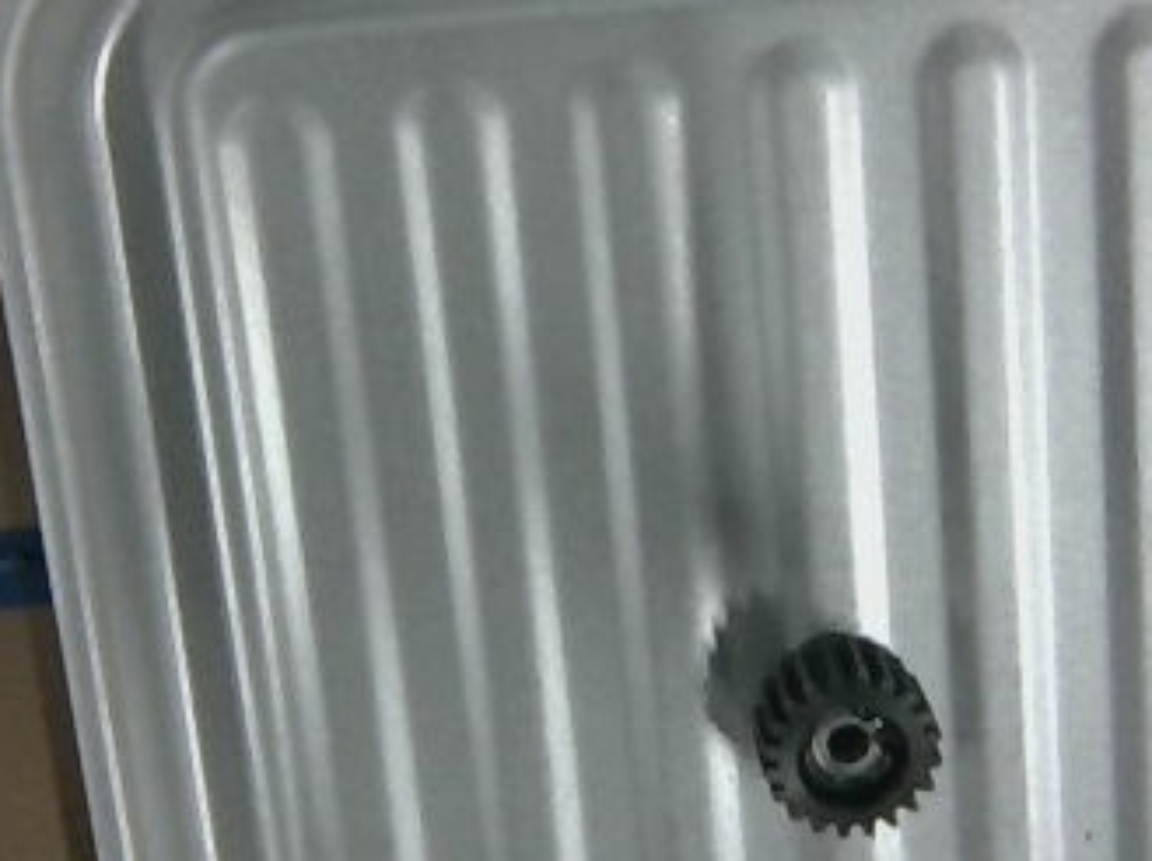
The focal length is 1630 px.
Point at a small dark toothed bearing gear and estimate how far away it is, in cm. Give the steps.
Position in the image: (849, 733)
Opposite edges: (800, 645), (887, 821)
Size in the image = √((887 - 800)² + (821 - 645)²) = 196 px
Actual size ≈ 2.3 cm
Depth = focal length · actual size / size in the image = 1630 · 2.3 / 196 = 19.1 cm
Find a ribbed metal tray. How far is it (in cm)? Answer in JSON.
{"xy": [1080, 232], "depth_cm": 19.3}
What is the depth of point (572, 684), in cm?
20.3
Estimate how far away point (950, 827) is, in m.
0.21
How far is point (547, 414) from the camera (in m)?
0.20
